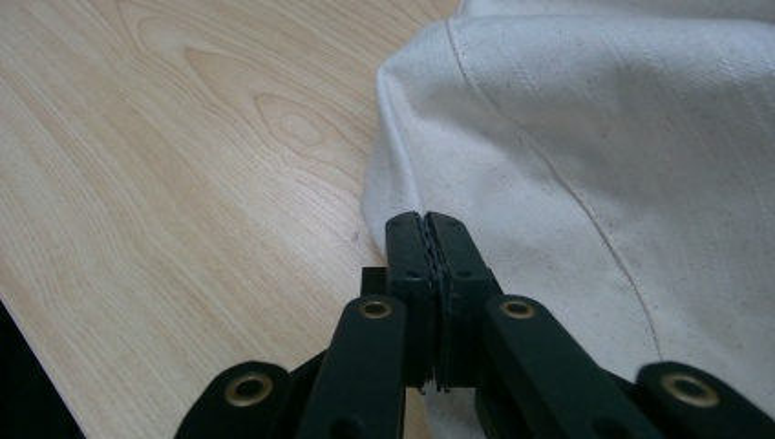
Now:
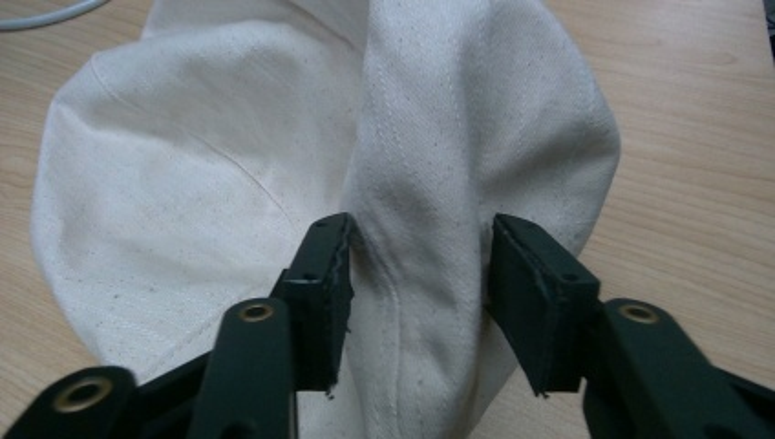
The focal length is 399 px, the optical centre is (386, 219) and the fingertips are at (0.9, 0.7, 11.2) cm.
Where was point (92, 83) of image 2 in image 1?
[446, 60]
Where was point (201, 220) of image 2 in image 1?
[535, 278]
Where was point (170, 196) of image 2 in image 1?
[506, 241]
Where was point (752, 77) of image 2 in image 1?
out of view
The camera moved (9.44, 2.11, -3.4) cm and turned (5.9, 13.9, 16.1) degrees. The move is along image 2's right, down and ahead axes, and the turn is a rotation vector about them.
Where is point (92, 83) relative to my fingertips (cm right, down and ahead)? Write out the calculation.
In image 1: (446, 60)
Lens distortion: small
Corrected for the turn = (446, 60) rotated by (-5.9, -13.9, -16.1) degrees = (310, 108)
Shift in x = 310 - 92 = 218 px
Pixels from centre = 310 - 386 = -76 px
Depth = (focal length × move right - pixels from centre × move ahead) / shift = (399 × 9.44 - (-76) × (-3.4)) / 218 = (3766.56 - 258.4) / 218 = 3508.16 / 218 = 16.1 cm
Right of the camera = (x - centre x) × depth / focal length = (92 - 386) × 16.1 / 399 = -11.9 cm
Down from the camera = (y - centre y) × depth / focal length = (83 - 219) × 16.1 / 399 = -5.5 cm
Offset = (right, down, depth) - fingertips = (-11.9, -5.5, 16.1) - (0.9, 0.7, 11.2) = (-12.8, -6.2, 4.9) cm
If I closed now, would that point be between the fingertips? no
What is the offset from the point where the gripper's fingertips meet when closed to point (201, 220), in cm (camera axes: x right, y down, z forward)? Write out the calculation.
In image 1: (535, 278)
Lens distortion: small
Corrected for the turn = (535, 278) rotated by (-5.9, -13.9, -16.1) degrees = (450, 287)
Shift in x = 450 - 201 = 249 px
Pixels from centre = 450 - 386 = 64 px
Depth = (focal length × move right - pixels from centre × move ahead) / shift = (399 × 9.44 - 64 × (-3.4)) / 249 = (3766.56 - (-217.6)) / 249 = 3984.16 / 249 = 16.0 cm
Right of the camera = (x - centre x) × depth / focal length = (201 - 386) × 16.0 / 399 = -7.4 cm
Down from the camera = (y - centre y) × depth / focal length = (220 - 219) × 16.0 / 399 = 0.0 cm
Offset = (right, down, depth) - fingertips = (-7.4, 0.0, 16.0) - (0.9, 0.7, 11.2) = (-8.3, -0.7, 4.8) cm
If I closed now, would that point be between the fingertips? no
